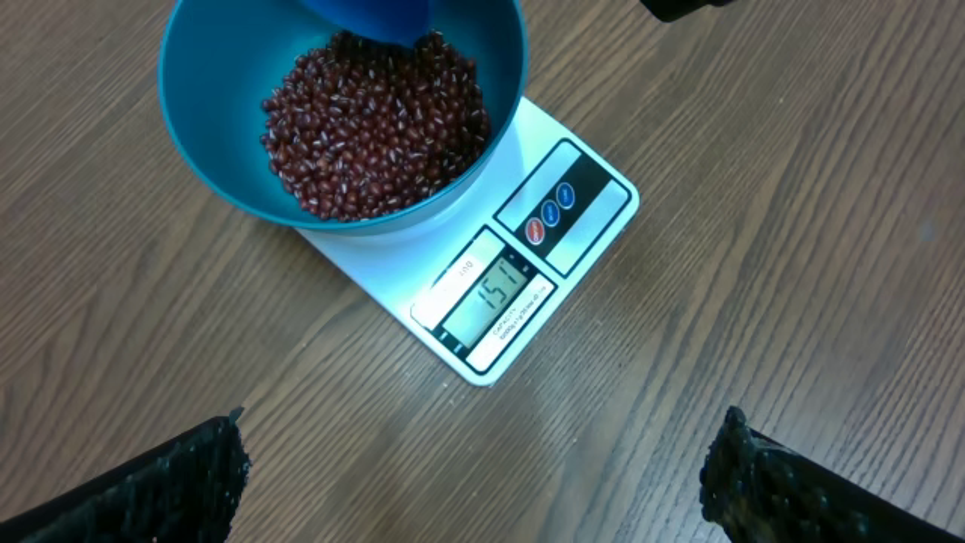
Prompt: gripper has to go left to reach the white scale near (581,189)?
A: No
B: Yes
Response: A

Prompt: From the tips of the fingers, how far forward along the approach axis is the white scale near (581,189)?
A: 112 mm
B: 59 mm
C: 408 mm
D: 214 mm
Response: D

